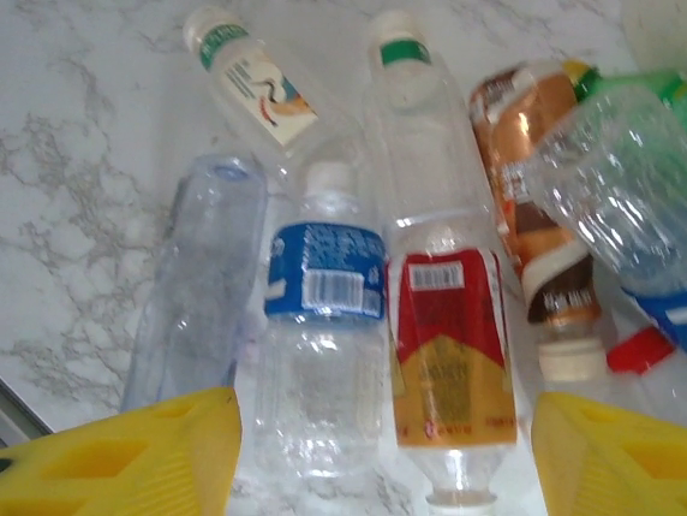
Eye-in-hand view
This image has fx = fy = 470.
Which way would a fan aimed from the red-and-gold-label bottle at pixel (x=450, y=348) at the blue-label bottle at pixel (x=317, y=348) push the air, left or right as seen by the camera?

left

Which side, left or right, should the arm veer to deliberately nudge the red-and-gold-label bottle at pixel (x=450, y=348)?

right

